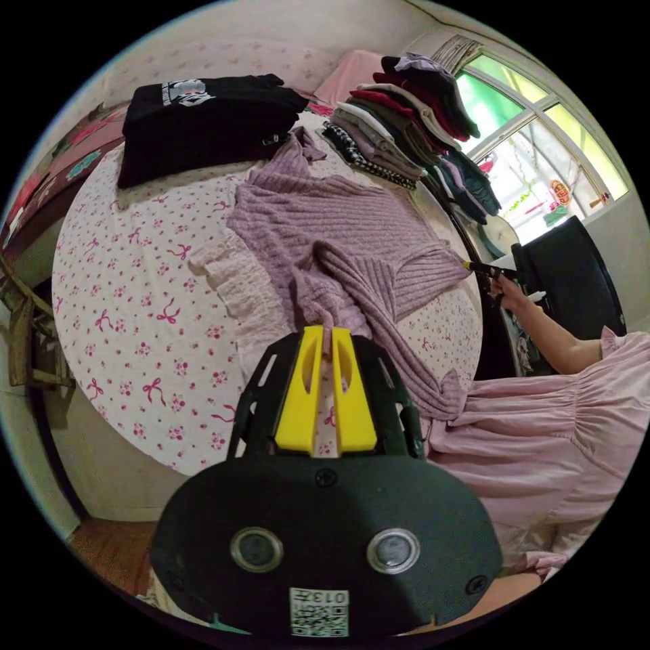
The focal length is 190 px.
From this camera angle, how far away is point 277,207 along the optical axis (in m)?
0.29

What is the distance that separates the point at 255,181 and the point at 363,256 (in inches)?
9.94

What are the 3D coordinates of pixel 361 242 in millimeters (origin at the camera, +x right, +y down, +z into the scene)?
(67, -183, 369)

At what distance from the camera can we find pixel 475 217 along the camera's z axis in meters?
0.79

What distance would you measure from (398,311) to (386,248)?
160mm

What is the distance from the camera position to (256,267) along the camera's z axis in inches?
9.52

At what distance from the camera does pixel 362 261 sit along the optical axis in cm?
34.1

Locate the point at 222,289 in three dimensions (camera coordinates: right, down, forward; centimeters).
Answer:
(-14.1, -5.5, 22.6)

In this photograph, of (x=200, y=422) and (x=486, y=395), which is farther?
(x=486, y=395)

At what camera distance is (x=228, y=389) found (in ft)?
0.67

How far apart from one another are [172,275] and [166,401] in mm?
165

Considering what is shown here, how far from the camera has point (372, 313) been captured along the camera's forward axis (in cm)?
29.1

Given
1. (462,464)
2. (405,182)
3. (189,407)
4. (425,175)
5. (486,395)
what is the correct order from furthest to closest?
(425,175) > (405,182) > (486,395) > (462,464) > (189,407)

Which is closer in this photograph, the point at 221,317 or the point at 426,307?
the point at 221,317

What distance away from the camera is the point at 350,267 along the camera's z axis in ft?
0.96

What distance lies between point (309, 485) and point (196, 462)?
0.731ft

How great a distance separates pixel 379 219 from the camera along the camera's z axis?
1.424 feet

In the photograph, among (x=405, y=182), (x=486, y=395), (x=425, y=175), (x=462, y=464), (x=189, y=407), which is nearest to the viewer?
(x=189, y=407)

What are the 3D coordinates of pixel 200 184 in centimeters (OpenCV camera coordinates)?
(-24.4, -27.9, 24.9)

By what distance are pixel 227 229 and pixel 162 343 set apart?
0.579 feet

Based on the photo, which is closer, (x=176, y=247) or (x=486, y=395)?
(x=176, y=247)

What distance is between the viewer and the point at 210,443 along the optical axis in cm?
17.6

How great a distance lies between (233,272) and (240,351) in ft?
0.34
